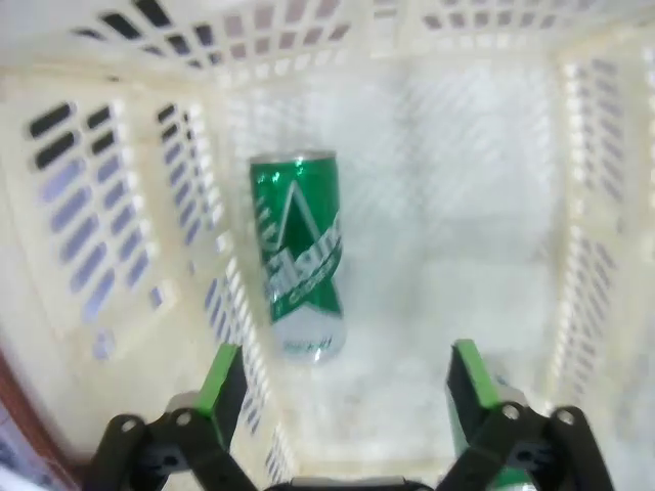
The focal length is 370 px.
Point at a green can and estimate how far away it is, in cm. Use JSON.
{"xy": [299, 252], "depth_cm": 20.4}
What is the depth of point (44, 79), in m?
0.089
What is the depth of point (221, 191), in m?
0.238
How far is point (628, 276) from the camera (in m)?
0.148
